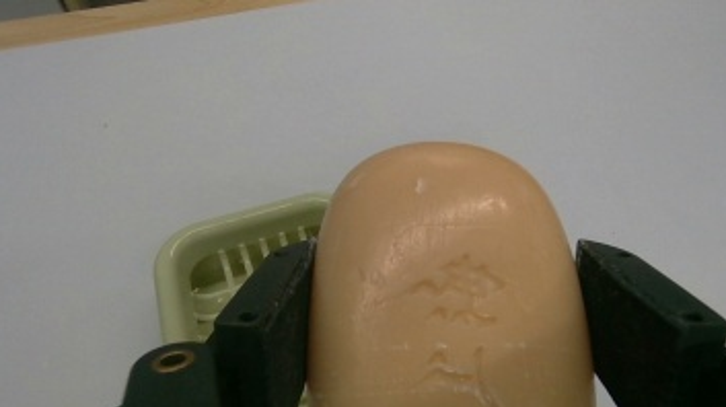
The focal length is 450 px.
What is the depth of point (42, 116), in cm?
25.4
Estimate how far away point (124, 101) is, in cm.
26.6
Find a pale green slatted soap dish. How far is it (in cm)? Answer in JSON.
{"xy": [212, 253], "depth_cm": 19.1}
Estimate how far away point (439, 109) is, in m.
0.282
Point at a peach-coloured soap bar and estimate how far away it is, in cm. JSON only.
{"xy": [451, 366], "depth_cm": 7.4}
